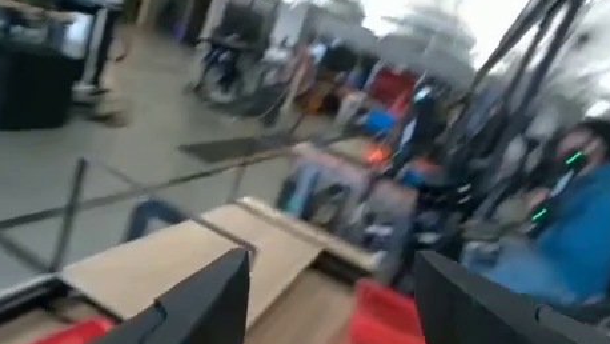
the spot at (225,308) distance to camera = 0.08 m
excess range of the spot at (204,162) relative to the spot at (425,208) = 3.18 m
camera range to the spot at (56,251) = 1.97 m
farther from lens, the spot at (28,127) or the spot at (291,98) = the spot at (291,98)
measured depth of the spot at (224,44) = 4.77 m
